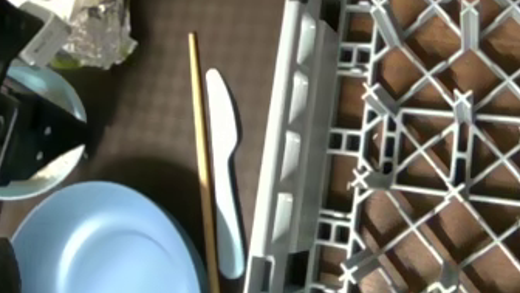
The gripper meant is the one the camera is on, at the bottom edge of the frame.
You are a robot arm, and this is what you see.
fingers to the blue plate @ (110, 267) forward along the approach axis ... 26cm.
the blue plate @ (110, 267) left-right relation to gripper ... Left.
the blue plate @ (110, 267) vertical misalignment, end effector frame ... 25cm down.
